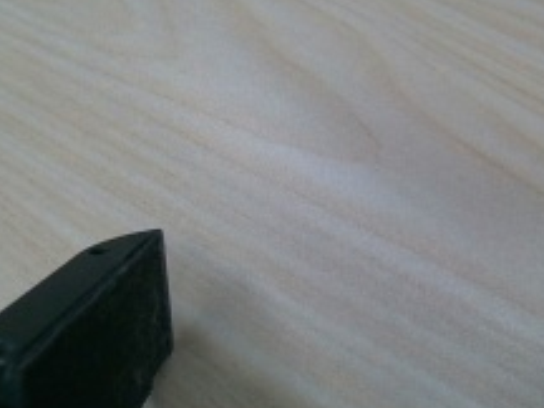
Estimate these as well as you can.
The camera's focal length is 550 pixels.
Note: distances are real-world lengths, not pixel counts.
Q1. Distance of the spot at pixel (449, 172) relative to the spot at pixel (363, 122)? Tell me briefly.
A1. Roughly 0.9 in.

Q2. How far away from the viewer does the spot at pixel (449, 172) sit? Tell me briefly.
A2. About 4.4 in from the camera.

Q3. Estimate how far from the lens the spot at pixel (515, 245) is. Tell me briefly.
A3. Approximately 4.0 in.

